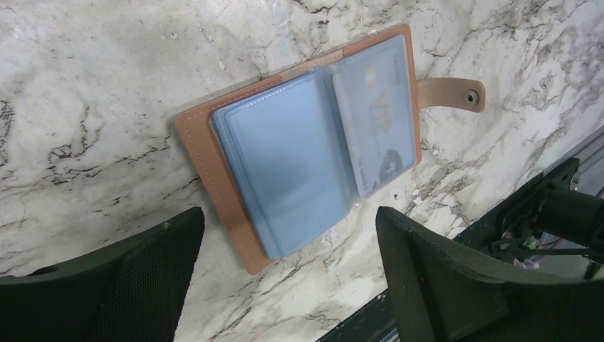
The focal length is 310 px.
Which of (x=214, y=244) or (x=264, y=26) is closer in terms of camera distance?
(x=264, y=26)

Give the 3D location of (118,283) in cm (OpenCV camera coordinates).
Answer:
(-4.8, 2.8, 7.9)

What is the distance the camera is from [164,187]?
5.90 inches

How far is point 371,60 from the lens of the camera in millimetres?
181

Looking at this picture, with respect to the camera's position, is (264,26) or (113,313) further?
(264,26)

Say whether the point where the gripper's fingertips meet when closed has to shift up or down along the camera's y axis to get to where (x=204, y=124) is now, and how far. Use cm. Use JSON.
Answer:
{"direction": "up", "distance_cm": 4.2}

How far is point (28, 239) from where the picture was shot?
12.7 centimetres

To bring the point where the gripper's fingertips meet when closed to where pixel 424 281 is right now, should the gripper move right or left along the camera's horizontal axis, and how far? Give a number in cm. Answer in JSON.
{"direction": "right", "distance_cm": 4.3}

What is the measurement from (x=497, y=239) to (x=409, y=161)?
0.233 m

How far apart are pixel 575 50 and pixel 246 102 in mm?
408

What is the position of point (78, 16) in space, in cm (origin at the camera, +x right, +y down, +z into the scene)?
(-8.5, -6.0, 11.5)

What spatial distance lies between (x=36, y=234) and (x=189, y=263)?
65mm

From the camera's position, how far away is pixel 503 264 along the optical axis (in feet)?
0.257

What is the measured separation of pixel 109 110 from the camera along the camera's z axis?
5.07 inches

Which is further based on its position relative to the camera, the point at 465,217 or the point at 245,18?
the point at 465,217

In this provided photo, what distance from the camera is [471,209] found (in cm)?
32.6

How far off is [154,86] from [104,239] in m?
0.074

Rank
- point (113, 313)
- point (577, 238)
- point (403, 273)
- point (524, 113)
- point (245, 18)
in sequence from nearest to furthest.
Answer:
1. point (113, 313)
2. point (403, 273)
3. point (245, 18)
4. point (524, 113)
5. point (577, 238)

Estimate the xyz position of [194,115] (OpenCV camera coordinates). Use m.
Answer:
(-0.051, -0.028, 0.142)

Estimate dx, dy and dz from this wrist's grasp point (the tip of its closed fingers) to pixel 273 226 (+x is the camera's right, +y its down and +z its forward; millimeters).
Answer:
(-11, 11, 26)

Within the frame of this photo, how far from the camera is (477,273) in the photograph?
70 mm

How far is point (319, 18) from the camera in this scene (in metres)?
0.168

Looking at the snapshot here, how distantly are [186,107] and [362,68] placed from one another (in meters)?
0.100

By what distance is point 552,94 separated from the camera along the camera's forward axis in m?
0.351

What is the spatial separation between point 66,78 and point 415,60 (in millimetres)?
201

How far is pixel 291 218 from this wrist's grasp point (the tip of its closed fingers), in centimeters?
3.1

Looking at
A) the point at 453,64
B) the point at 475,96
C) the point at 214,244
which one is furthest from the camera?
the point at 453,64
